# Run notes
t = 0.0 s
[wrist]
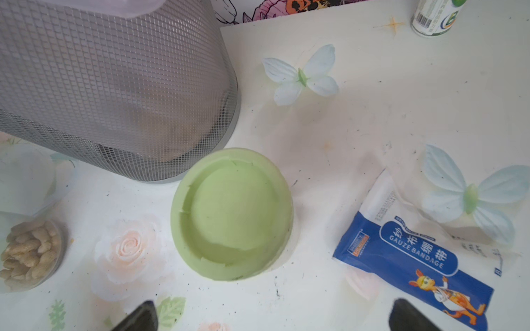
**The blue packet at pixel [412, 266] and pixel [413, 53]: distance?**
around 9.9 in

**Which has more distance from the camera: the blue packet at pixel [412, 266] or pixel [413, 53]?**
pixel [413, 53]

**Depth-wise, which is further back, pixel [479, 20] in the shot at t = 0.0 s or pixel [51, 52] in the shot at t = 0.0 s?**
pixel [479, 20] in the shot at t = 0.0 s

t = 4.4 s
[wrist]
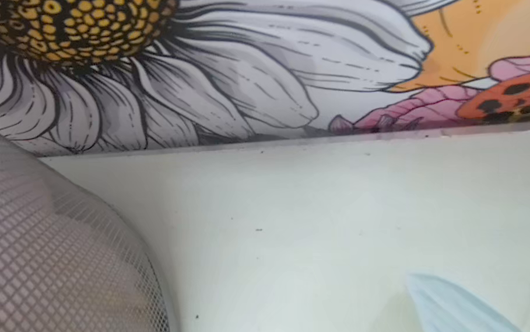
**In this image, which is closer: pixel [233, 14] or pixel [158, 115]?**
pixel [233, 14]

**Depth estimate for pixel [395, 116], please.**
around 10.0 in

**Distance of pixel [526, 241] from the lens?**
around 8.6 in

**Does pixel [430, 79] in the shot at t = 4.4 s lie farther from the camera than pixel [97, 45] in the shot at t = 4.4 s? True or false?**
true

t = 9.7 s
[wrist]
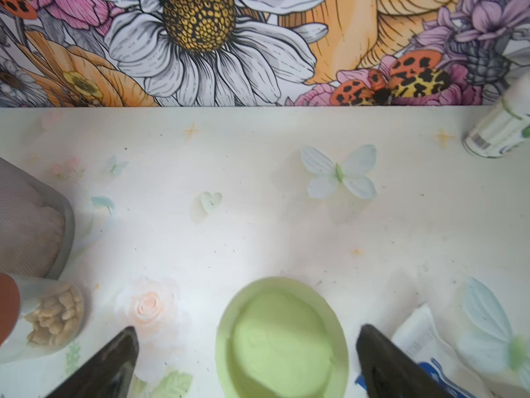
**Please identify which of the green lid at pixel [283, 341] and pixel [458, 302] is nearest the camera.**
the green lid at pixel [283, 341]

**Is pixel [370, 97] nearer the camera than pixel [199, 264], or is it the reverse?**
pixel [199, 264]

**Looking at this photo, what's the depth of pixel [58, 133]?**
around 16.5 in

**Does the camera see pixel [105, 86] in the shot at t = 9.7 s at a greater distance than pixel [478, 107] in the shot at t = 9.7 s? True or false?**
true

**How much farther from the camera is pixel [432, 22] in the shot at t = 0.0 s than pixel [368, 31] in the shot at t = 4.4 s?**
4.5 in

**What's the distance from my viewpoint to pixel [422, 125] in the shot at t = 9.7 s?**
around 13.4 in

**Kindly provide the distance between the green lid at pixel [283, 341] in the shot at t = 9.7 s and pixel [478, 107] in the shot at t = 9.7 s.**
around 15.9 in

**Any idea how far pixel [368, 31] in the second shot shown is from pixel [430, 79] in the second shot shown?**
around 2.1 in

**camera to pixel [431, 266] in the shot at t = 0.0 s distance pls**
around 7.8 in

